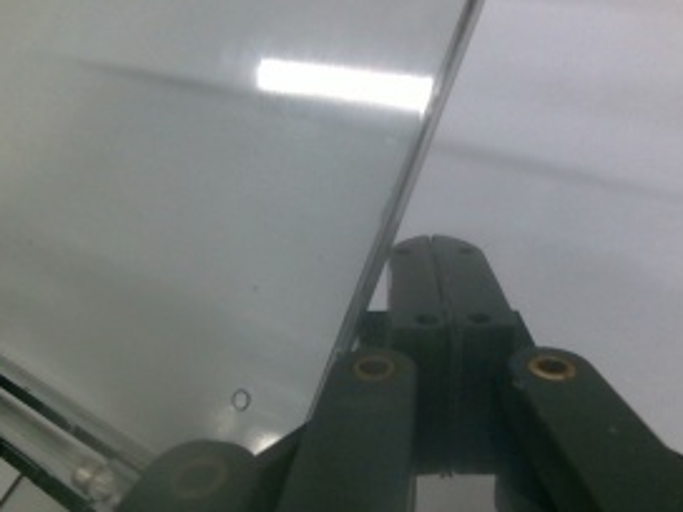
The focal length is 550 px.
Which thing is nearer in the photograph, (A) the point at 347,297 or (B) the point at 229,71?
(A) the point at 347,297

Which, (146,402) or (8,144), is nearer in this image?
(146,402)

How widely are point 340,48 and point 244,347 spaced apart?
11.0cm

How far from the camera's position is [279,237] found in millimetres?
157

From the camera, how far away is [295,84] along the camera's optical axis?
0.617ft

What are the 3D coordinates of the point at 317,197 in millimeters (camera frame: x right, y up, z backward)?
(-7, 17, -161)

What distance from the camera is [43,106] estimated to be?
218 millimetres

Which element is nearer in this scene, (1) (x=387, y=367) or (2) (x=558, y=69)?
(1) (x=387, y=367)

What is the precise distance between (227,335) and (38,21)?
193 millimetres

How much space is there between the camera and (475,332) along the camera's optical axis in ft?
0.252

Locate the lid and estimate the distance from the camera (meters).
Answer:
(139, 176), 0.185 meters

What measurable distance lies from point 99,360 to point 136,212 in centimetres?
4.8

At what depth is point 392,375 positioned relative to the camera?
0.070 meters

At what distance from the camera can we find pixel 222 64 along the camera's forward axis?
0.666 ft

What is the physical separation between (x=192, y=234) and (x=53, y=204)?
0.057 metres

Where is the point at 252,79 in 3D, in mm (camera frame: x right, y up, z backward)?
(-31, 63, -195)

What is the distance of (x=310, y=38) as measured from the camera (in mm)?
197

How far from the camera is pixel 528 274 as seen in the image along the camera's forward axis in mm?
132
